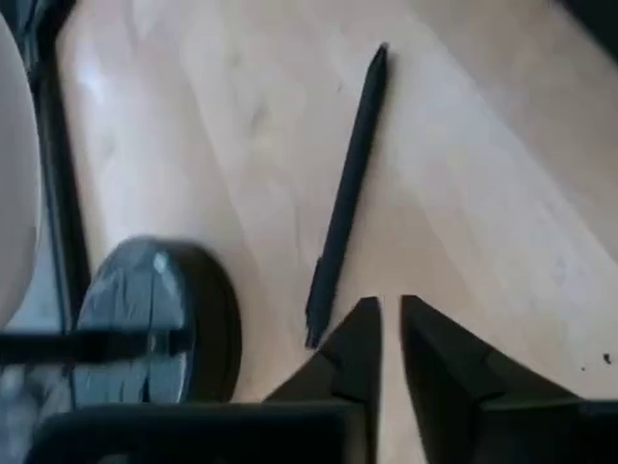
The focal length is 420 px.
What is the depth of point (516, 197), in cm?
15.6
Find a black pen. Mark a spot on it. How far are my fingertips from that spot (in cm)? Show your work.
Where the fingertips would meet: at (385, 309), depth ≈ 11.0 cm
Black pen: at (331, 262), depth ≈ 19.4 cm
Ahead = object depth - fingertip depth = 19.4 - 11.0 = 8.4 cm
Right of the fingertips ≈ -1.7 cm
Down from the fingertips ≈ -0.7 cm
Straight-line distance = √(ahead² + right² + down²) = √(8.4² + (-1.7)² + (-0.7)²) = 8.6 cm
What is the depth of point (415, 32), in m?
0.194
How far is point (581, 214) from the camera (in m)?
0.143
